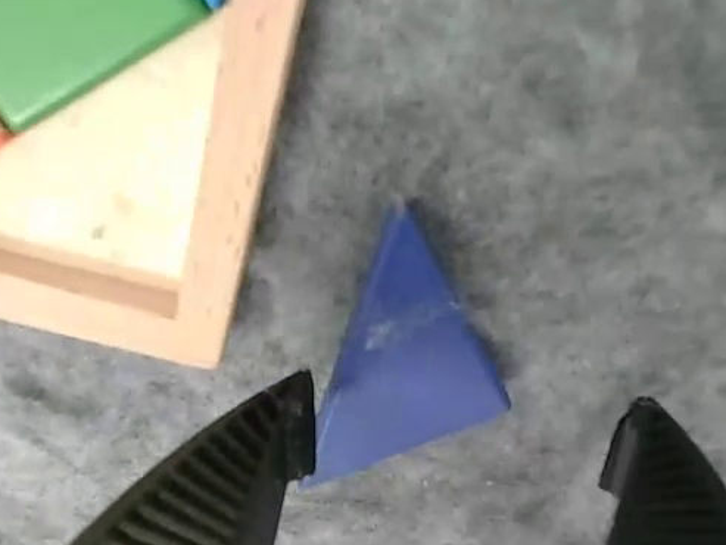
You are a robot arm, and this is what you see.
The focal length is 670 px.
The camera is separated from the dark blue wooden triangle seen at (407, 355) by 132 millimeters.
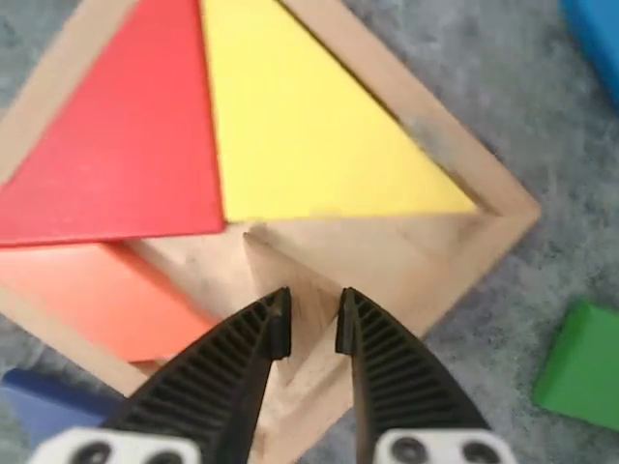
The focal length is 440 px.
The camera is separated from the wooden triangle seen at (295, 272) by 128 millimeters.
